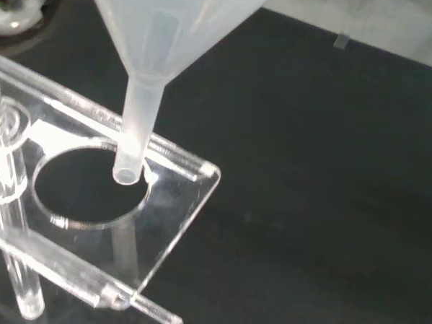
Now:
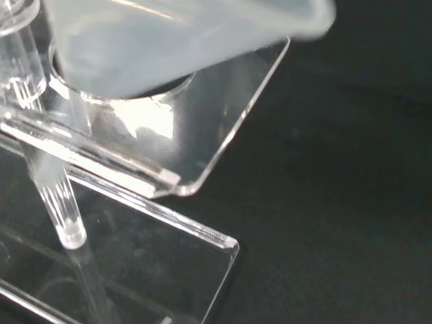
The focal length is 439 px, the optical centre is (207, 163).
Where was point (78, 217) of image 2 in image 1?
[39, 289]
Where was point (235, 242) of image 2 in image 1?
[180, 322]
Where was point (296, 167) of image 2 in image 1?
[244, 252]
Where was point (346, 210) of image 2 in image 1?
[284, 297]
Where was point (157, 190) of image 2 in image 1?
[100, 301]
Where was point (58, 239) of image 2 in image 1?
[19, 309]
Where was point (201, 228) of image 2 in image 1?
[151, 306]
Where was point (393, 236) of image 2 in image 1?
out of view
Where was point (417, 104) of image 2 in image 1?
[356, 202]
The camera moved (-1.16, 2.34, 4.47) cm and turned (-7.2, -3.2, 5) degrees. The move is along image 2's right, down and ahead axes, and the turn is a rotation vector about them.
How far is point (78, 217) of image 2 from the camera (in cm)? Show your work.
In image 1: (39, 289)
Lens distortion: small
With the camera's turn undone = (39, 289) rotated by (7.2, 3.2, -5) degrees = (80, 242)
Disparity in y = 242 - 217 = 25 px
Pixels from centre = 242 - 163 = 79 px
Depth = (focal length · move down - pixels from centre · move ahead) / disparity = (439 · 2.34 - 79 · 4.47) / 25 = (1027.26 - 353.13) / 25 = 674.13 / 25 = 27.0 cm
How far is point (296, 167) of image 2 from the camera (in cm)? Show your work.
In image 1: (244, 252)
Lens distortion: small
With the camera's turn undone = (244, 252) rotated by (7.2, 3.2, -5) degrees = (273, 192)
Disparity in y = 192 - 167 = 25 px
Pixels from centre = 192 - 163 = 29 px
Depth = (focal length · move down - pixels from centre · move ahead) / disparity = (439 · 2.34 - 29 · 4.47) / 25 = (1027.26 - 129.63) / 25 = 897.63 / 25 = 35.9 cm
